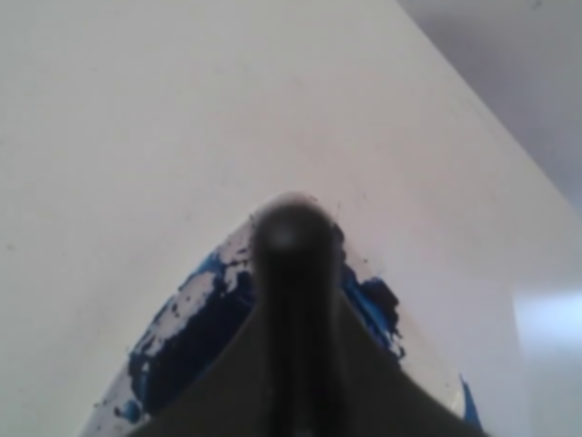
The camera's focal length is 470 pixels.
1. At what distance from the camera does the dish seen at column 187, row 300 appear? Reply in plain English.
It's 26.2 cm away.
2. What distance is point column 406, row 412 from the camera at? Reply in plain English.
Approximately 6.8 cm.
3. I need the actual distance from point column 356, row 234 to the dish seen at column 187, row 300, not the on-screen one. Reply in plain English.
I'd say 17.0 cm.
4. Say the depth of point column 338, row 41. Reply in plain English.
Maybe 45.5 cm.
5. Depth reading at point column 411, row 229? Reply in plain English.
The depth is 43.8 cm.
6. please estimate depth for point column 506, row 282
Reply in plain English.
Its depth is about 52.0 cm.
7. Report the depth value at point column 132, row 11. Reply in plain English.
Roughly 30.5 cm.
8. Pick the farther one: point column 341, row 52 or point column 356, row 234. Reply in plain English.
Point column 341, row 52 is the more distant one.
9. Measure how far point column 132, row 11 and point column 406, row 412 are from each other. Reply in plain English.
Estimated: 31.1 cm.
